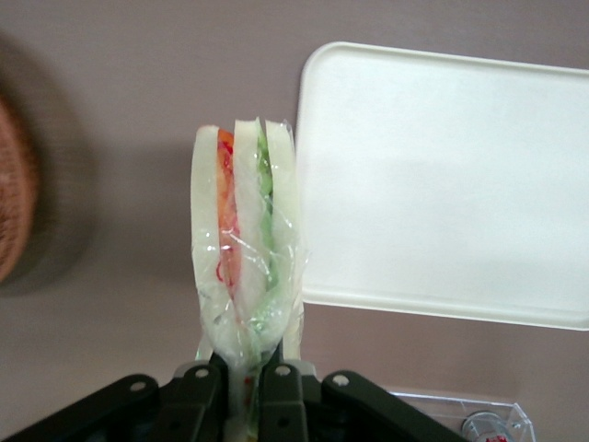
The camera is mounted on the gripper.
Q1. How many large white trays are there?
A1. One.

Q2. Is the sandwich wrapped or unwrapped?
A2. Wrapped in clear plastic.

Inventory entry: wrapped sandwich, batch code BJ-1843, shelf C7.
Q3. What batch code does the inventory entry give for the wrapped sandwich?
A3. The batch code given for the wrapped sandwich is BJ-1843.

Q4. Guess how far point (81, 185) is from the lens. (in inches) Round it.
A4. Its depth is about 15 inches.

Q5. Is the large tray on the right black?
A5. No, it's white.

